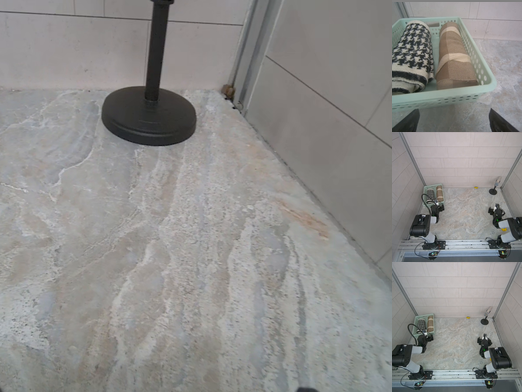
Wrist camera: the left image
1. Guess how far the round black stand located at (149, 115) is from the lens. Give it in inches.
about 14.0 inches
2. Estimate the true distance between the surface at (95, 183) and the round black stand located at (149, 115). Give it in inches.
about 4.7 inches
3. Of the surface at (119, 288) and the surface at (369, 43), which has the smaller depth?
the surface at (119, 288)
4. How much deeper does the surface at (294, 198) sit in the image than the surface at (290, 239)? Give it in inches.
about 1.8 inches
